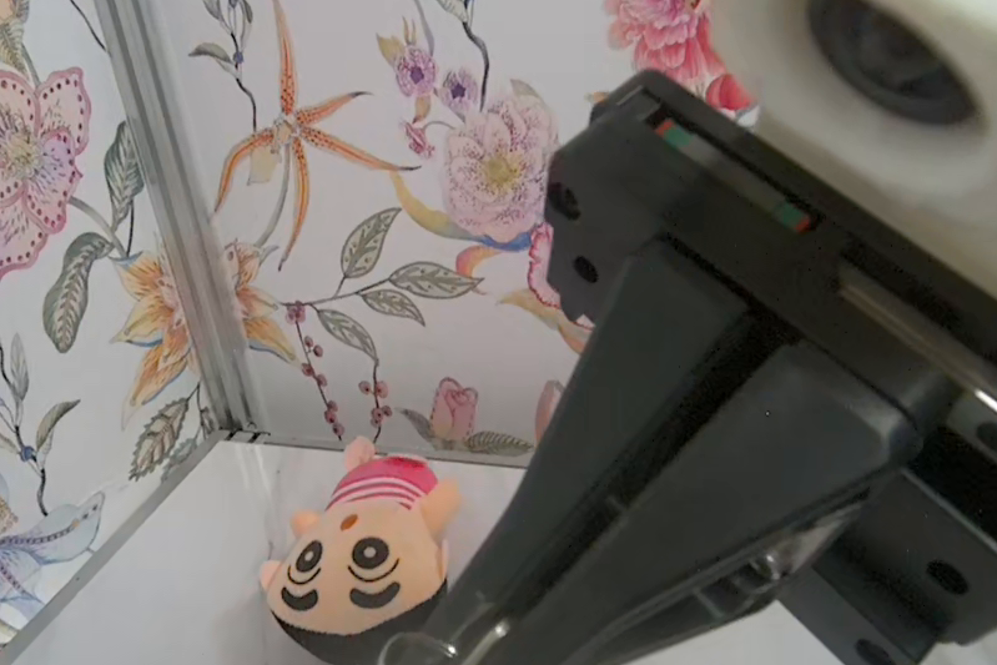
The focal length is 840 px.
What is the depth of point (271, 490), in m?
0.767
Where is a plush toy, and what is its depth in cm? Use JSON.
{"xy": [362, 577], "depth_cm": 52.1}
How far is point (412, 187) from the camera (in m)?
0.740
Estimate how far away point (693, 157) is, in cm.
14.2
